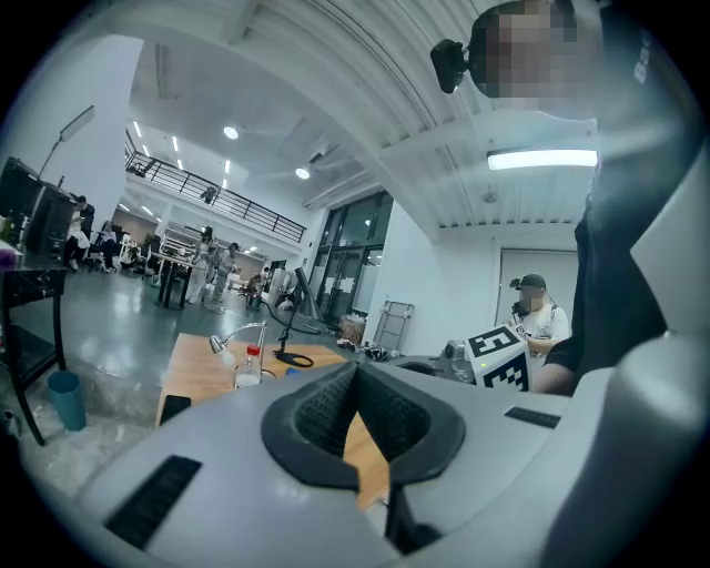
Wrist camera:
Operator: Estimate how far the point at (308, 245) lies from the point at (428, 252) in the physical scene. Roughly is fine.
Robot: 4.1 m.
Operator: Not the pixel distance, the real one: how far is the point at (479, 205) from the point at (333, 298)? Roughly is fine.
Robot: 4.3 m.
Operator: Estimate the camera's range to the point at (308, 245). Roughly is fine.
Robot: 5.7 m.
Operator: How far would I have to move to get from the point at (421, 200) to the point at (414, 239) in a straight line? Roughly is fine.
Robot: 1.2 m.
